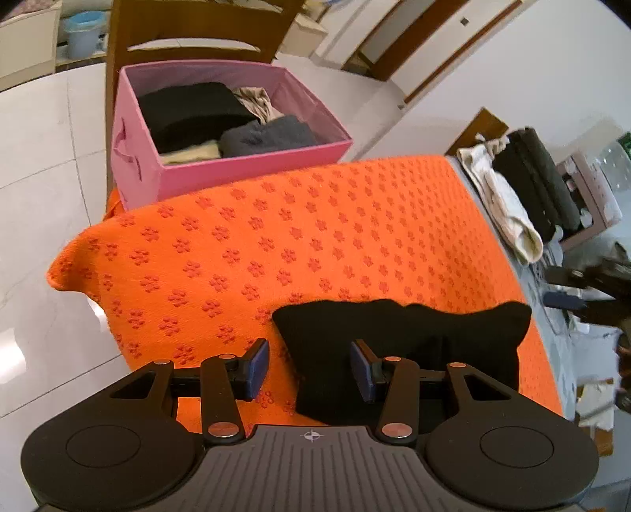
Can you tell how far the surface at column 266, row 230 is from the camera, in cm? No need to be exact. Maybe 21 centimeters.
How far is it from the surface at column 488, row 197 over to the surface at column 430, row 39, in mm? My estimate is 3200 millimeters.
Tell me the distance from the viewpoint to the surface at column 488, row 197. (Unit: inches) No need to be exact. About 20 inches.
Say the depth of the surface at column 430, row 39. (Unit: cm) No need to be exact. The camera is 232 centimeters from the surface at column 430, row 39.
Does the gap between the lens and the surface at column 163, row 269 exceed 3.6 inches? yes
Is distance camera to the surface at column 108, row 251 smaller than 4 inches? no
